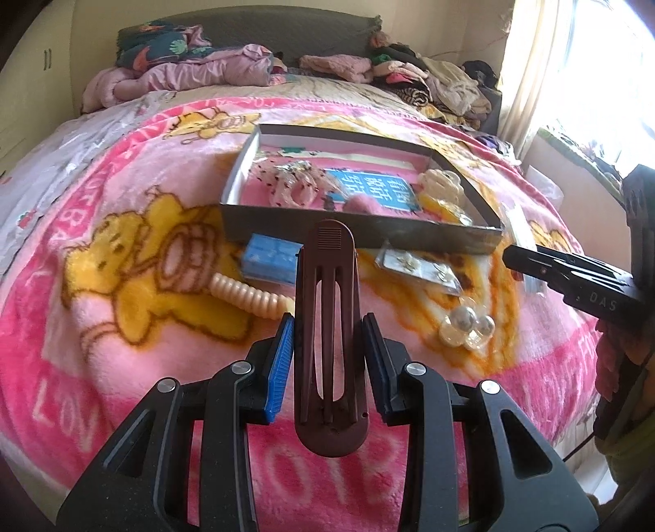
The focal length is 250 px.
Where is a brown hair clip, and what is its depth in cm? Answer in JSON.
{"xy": [330, 427], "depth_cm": 8.2}
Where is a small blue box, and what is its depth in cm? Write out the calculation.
Pixel: (269, 259)
Endpoints: (266, 280), (274, 237)
Apparent size = √((274 − 266)² + (280 − 237)²) = 44 px
Real size ≈ 3.3 cm
Distance from the camera = focal length × real size / apparent size = 250 × 3.3 / 44 = 18.8 cm
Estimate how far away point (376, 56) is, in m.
1.401
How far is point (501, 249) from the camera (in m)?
0.268
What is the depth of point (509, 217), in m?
0.166
